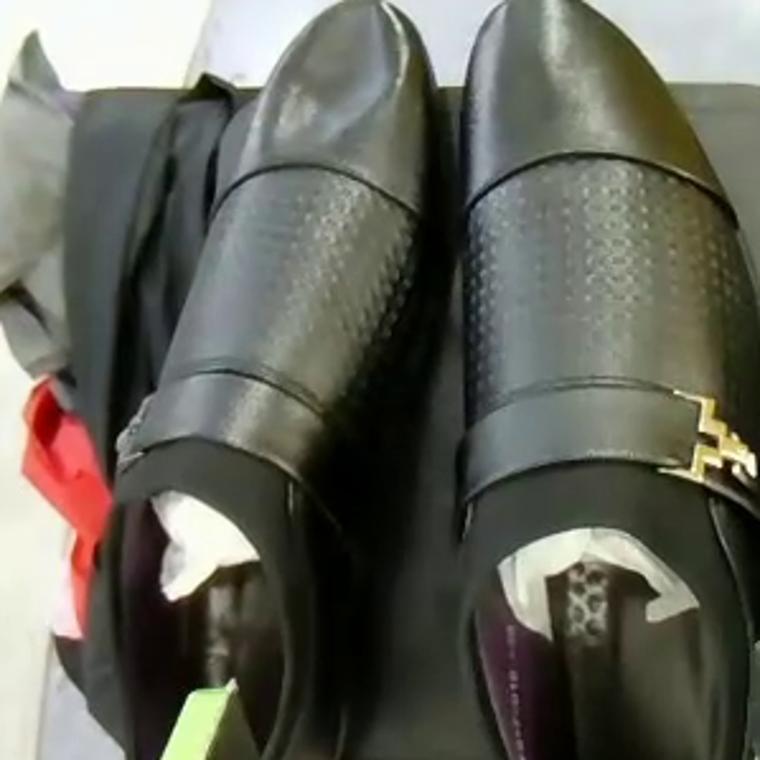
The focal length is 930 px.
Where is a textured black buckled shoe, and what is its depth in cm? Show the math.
Pixel: (311, 298)
Opposite edges: (162, 373), (380, 424)
Apparent span = √((380 − 162)² + (424 − 373)²) = 224 px
True span ≈ 6.6 cm
Distance = focal length × true span ÷ apparent span = 930 × 6.6 ÷ 224 = 27.4 cm
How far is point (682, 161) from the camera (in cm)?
24.4
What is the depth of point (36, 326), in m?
0.787
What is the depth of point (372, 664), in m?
0.322
